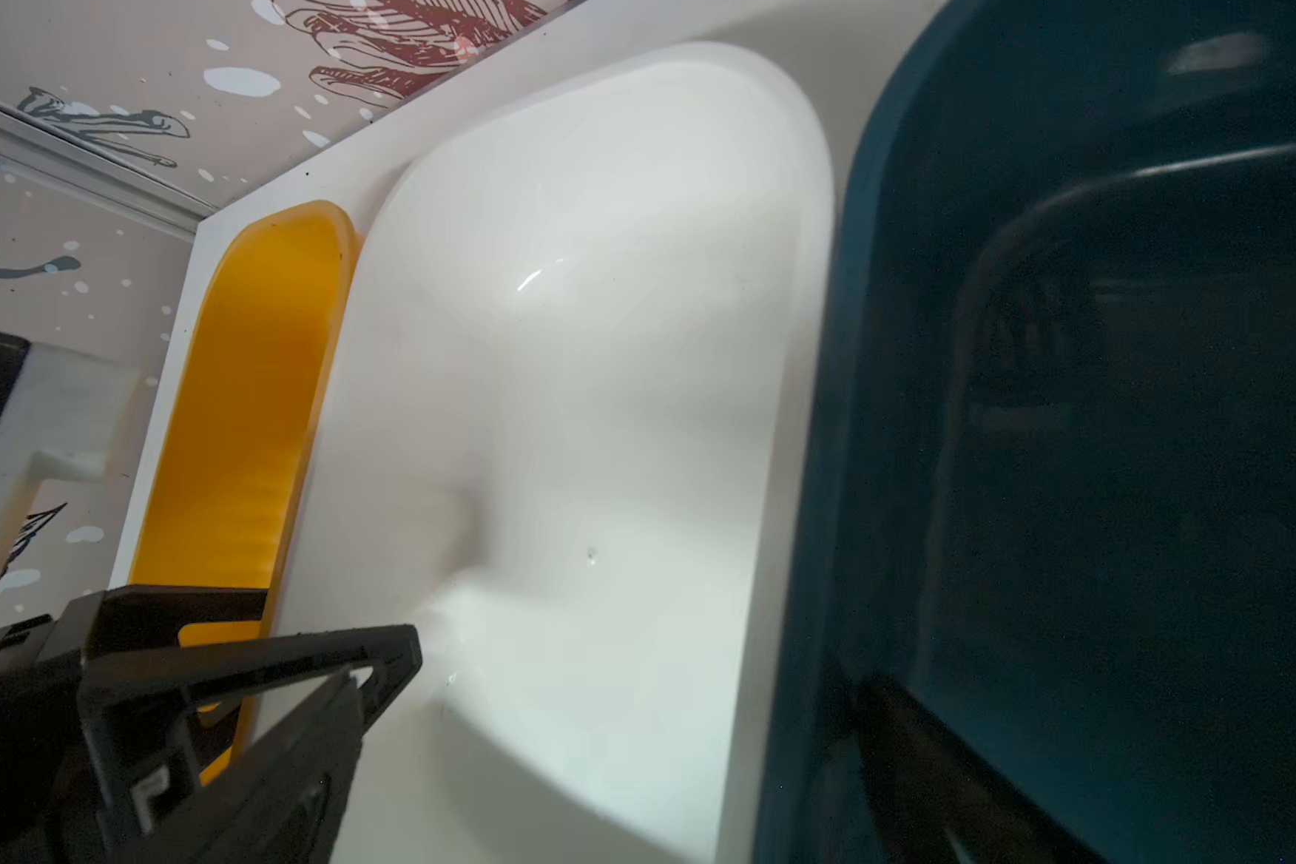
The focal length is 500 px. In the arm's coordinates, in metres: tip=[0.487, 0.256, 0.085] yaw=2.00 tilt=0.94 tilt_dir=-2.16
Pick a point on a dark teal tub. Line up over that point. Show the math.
Dark teal tub: at (1130, 437)
Spot straight below the gripper: (727, 655)
Gap right in the image ≈ 0.092 m
Gap up in the image ≈ 0.046 m
Image right, in the arm's axes = (cos(yaw), sin(yaw)) = (cos(2.00), sin(2.00)) = (-0.416, 0.909)
Image up, in the arm's axes = (-sin(yaw), cos(yaw)) = (-0.909, -0.416)
Move = gap right × image right + gap up × image up = 0.092 × (-0.416, 0.909) + 0.046 × (-0.909, -0.416) = (-0.080, 0.064) m
Goal = tip + move = (0.487, 0.256) + (-0.080, 0.064) = (0.407, 0.320) m
Length of the move = √((-0.080)² + 0.064²) = 0.102 m
Lined up already (within 0.02 m)? 0.102 ≥ 0.02, so no
